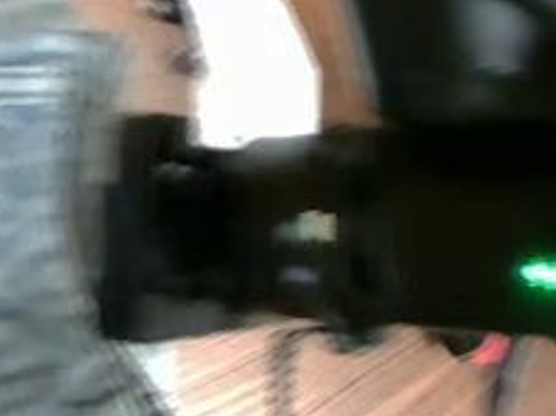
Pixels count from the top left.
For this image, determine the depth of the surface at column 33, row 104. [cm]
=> 31.2 cm
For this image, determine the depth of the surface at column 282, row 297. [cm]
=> 22.3 cm
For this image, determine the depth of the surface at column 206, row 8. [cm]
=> 24.4 cm
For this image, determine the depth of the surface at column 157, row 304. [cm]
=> 22.3 cm
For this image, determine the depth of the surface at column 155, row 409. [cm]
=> 36.1 cm
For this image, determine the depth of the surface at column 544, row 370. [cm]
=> 68.7 cm
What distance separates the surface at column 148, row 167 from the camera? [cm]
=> 22.2 cm
